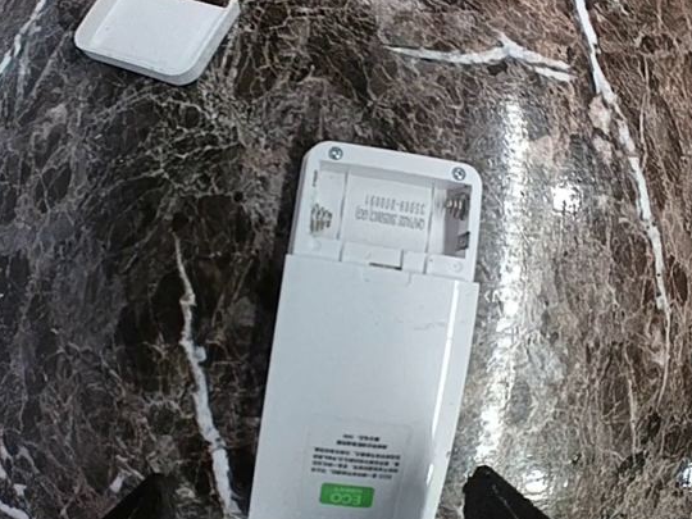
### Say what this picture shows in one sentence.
A white remote control lies face down on a dark marble-patterned surface with its battery compartment open and empty.

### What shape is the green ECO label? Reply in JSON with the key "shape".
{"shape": "rectangle"}

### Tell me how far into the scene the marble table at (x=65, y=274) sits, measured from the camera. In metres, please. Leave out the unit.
0.129

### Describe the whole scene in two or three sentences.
A white remote control lies with its back facing up on a shiny brown and black marbled surface with white veins. Its battery compartment is open, showing metal springs and no batteries. A white cover piece lies apart from it near the top left, and bright reflections show on the right side of the surface.

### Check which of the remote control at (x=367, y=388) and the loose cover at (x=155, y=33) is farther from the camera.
loose cover

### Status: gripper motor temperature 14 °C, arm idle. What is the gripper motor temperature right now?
The gripper motor temperature is 14 °C.

